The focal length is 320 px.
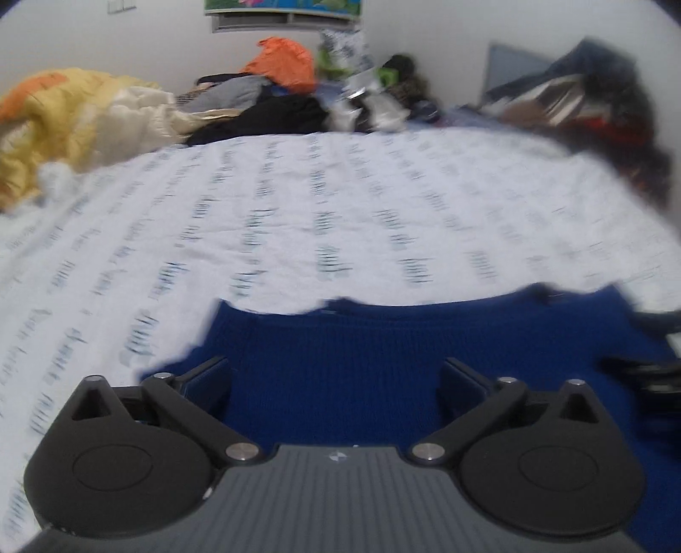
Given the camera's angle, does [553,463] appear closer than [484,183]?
Yes

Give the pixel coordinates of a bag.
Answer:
(596, 106)

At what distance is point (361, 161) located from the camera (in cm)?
42.1

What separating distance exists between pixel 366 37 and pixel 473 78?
90.4cm

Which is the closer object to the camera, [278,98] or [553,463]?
[553,463]

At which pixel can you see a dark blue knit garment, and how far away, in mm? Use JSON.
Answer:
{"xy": [362, 362], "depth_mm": 170}

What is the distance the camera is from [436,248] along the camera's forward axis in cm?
26.5

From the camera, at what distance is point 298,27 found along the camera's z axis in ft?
5.41

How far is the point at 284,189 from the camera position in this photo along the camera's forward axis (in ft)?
1.12

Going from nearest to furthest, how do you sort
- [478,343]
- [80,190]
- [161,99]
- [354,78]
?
[478,343] < [80,190] < [161,99] < [354,78]

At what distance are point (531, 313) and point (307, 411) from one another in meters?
0.17

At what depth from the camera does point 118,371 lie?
0.16 m

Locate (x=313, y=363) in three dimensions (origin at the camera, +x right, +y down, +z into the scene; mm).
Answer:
(-12, 42, 168)

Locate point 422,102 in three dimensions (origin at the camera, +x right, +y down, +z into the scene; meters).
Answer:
(0.262, -0.550, 0.814)

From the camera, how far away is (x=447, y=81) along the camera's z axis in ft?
6.68

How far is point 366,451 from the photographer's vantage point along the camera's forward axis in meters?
0.06

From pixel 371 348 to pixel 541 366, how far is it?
10.9 centimetres

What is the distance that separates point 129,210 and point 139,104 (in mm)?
338

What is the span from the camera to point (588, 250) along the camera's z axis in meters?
0.28
